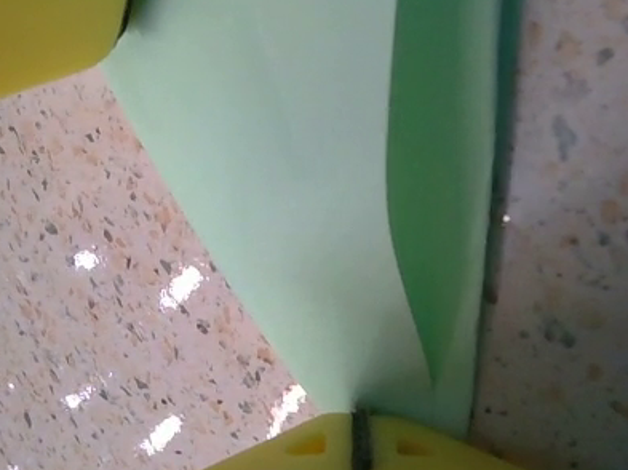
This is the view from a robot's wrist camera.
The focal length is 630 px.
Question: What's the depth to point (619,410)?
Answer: 6.8 cm

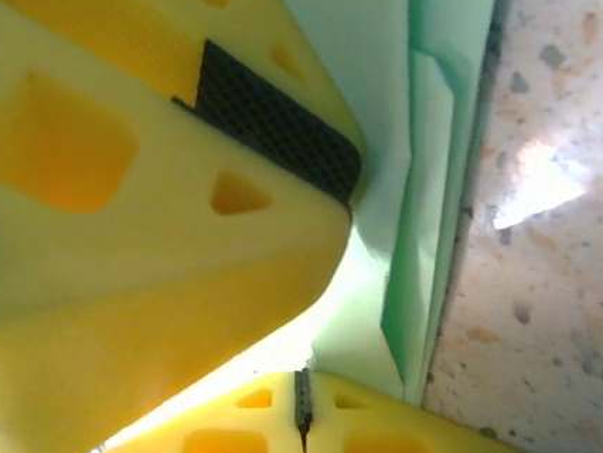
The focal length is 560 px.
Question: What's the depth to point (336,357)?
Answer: 8.8 cm

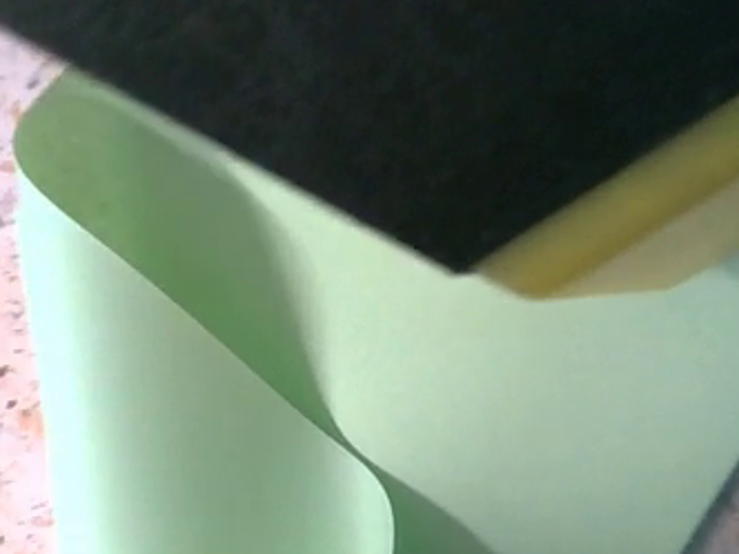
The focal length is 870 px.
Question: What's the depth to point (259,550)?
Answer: 10.0 cm

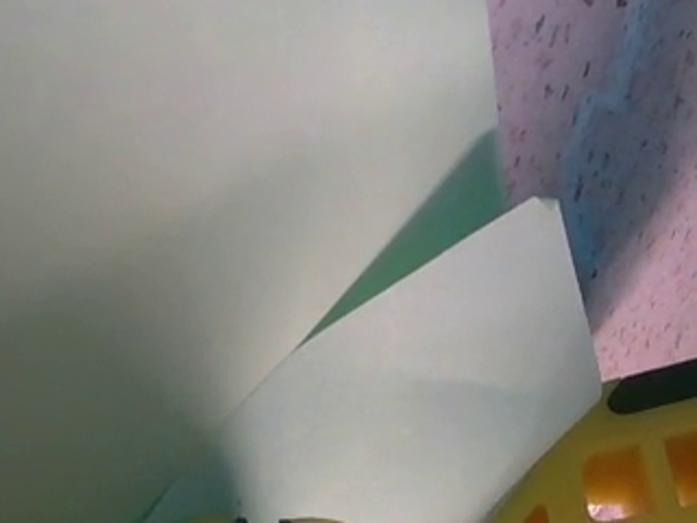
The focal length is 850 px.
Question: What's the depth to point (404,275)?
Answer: 10.7 cm

